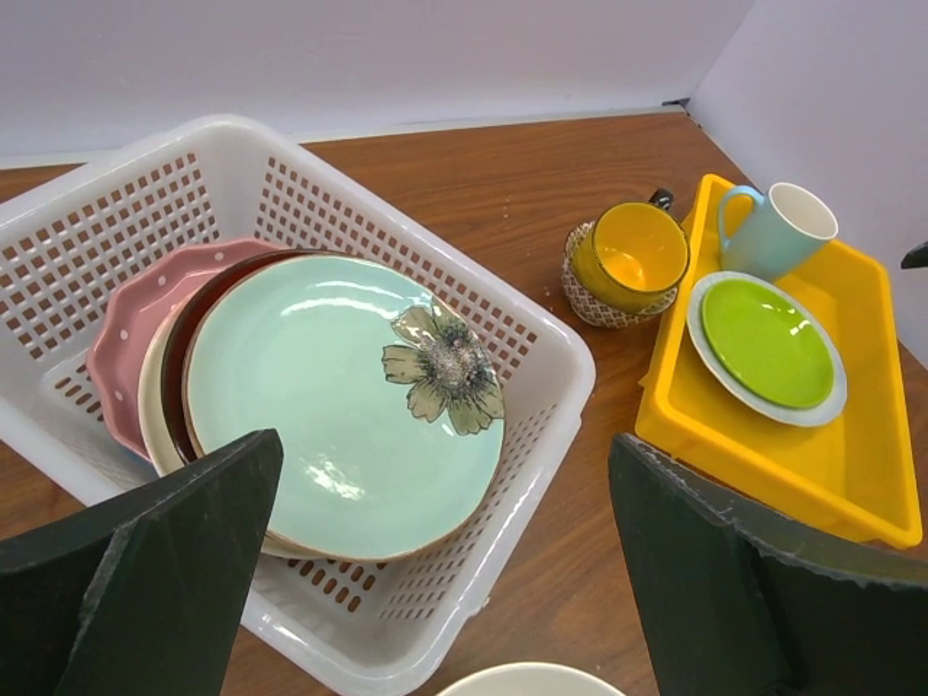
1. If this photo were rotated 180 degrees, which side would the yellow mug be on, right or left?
Left
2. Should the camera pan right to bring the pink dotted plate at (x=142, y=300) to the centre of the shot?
No
